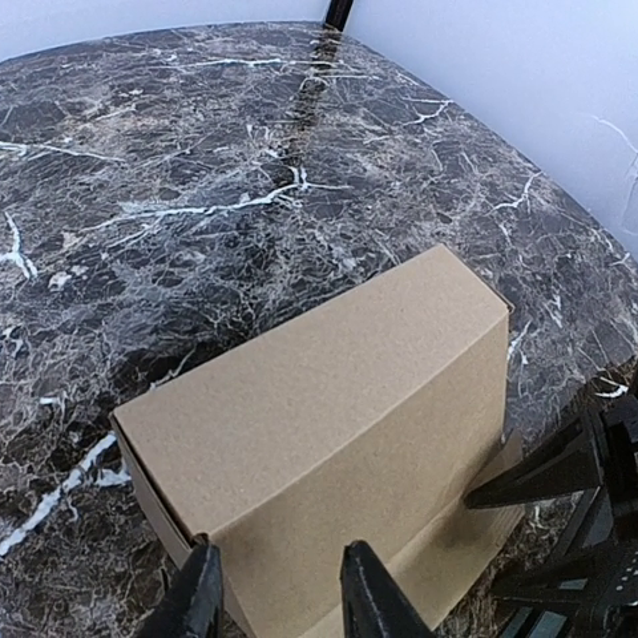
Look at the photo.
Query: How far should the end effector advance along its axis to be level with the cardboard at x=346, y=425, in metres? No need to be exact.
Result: The axial distance from the jaws to the cardboard at x=346, y=425 is 0.06 metres.
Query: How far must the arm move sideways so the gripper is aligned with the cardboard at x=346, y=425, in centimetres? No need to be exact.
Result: Taken left-right from the claw, the cardboard at x=346, y=425 is located 2 centimetres to the right.
